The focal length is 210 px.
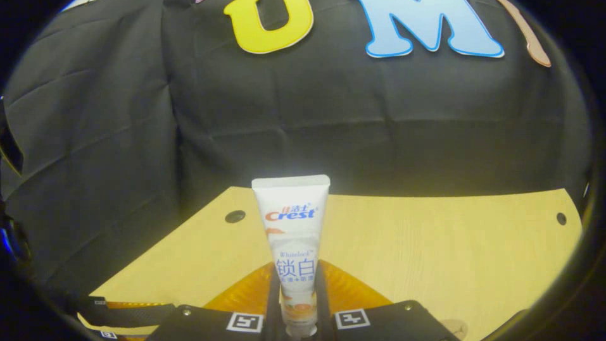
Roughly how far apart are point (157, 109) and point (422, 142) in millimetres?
966

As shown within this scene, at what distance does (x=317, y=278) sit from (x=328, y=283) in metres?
0.011

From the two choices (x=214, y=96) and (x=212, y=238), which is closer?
(x=212, y=238)

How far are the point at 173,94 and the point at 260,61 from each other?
0.482 m

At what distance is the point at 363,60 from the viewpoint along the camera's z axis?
433 mm

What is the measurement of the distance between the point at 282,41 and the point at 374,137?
1.328 ft

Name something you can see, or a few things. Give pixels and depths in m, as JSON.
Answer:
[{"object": "tube", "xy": [292, 234], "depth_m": 0.099}]

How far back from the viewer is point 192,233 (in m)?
0.388

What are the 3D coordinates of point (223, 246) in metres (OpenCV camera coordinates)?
(-0.142, 0.155, 0.336)

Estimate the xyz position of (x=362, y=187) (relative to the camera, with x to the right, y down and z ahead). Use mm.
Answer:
(167, 51, 566)

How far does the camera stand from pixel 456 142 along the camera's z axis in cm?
38.4

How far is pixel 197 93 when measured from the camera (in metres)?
0.694

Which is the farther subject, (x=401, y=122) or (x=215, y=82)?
(x=215, y=82)

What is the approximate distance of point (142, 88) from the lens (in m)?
0.603

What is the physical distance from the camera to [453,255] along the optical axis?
0.227 m

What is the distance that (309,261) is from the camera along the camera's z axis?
0.353ft

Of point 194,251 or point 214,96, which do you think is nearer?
point 194,251

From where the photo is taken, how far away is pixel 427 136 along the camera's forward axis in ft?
1.384
